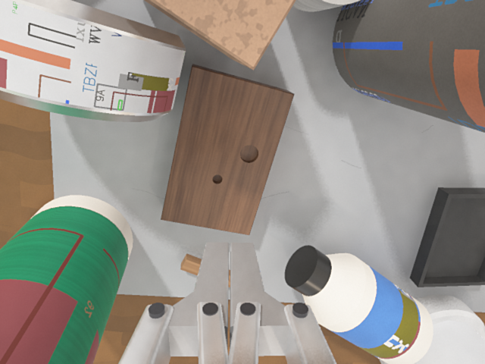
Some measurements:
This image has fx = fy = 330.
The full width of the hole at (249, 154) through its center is 0.4 inches.
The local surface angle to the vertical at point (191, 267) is 90°.
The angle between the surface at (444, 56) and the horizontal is 90°.
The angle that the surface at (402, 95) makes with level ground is 90°.
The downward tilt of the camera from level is 66°.
